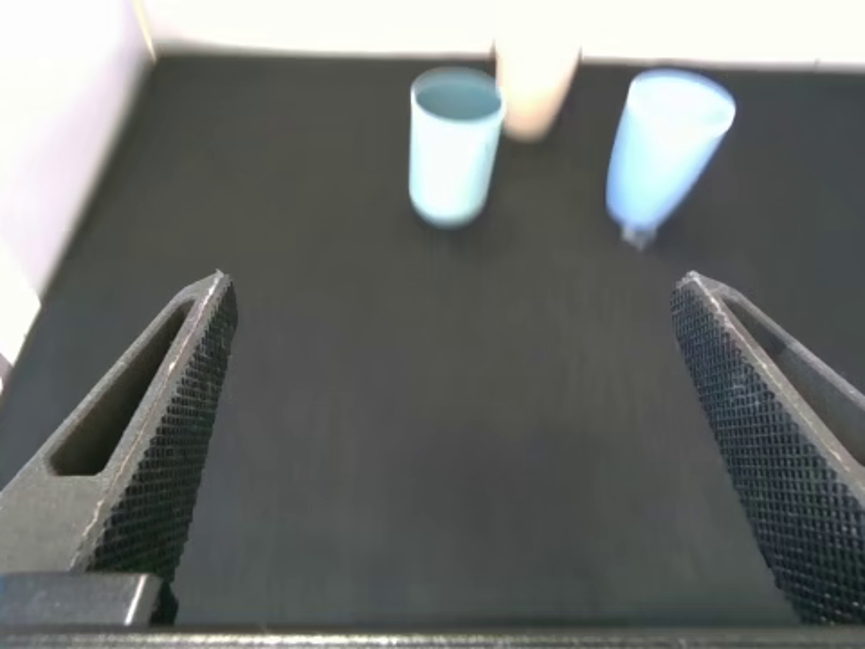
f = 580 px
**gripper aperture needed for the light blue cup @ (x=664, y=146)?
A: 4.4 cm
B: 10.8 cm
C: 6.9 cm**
C

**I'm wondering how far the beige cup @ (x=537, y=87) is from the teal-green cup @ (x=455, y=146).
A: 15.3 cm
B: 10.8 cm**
A

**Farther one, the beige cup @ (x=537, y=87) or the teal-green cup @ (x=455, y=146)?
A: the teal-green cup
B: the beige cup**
B

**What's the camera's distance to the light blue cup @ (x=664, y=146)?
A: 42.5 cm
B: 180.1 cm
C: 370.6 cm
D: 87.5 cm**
A

